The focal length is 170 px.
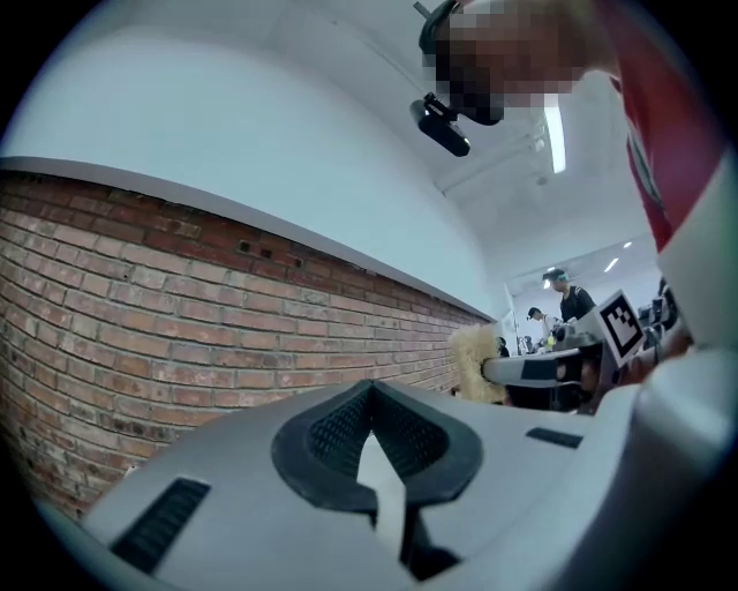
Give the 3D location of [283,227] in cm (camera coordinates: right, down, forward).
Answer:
(-28.4, -22.5, 52.2)

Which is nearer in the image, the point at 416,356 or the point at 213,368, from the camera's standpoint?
the point at 213,368

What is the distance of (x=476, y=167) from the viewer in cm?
157.8

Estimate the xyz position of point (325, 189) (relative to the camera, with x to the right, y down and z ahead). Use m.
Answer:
(-0.174, -0.428, 0.629)

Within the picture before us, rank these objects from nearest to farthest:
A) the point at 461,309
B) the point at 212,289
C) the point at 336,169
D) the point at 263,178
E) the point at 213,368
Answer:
1. the point at 213,368
2. the point at 212,289
3. the point at 263,178
4. the point at 336,169
5. the point at 461,309

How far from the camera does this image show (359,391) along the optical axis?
0.094 m

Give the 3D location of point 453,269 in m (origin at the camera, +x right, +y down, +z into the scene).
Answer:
(0.736, -0.230, 1.421)

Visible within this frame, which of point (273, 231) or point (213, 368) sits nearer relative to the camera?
point (213, 368)

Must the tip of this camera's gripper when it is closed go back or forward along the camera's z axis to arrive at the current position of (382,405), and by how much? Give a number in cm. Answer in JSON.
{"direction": "back", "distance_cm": 1.9}

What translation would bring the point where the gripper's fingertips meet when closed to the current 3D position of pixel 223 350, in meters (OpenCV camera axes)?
(-0.430, 0.104, 0.296)

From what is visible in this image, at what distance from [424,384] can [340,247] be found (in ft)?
3.131

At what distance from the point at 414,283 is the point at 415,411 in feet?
3.176

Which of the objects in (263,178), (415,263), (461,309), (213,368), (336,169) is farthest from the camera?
(461,309)

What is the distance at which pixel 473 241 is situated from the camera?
248.5cm

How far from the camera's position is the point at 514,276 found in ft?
8.494

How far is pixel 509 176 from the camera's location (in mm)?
1900

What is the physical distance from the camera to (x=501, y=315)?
2640 mm

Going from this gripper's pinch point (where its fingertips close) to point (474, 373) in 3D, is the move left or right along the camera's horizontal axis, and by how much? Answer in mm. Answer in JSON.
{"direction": "right", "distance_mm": 99}

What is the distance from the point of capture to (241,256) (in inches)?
19.67

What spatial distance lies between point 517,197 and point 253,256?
149.92 inches

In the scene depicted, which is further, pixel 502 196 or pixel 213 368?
pixel 502 196

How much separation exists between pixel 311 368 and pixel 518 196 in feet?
12.497

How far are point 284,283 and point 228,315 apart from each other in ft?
0.703

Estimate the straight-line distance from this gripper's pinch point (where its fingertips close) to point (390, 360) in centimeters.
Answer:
79.7

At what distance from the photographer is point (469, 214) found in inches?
106.69

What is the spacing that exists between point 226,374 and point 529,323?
17.147ft

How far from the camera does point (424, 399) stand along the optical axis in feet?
0.265
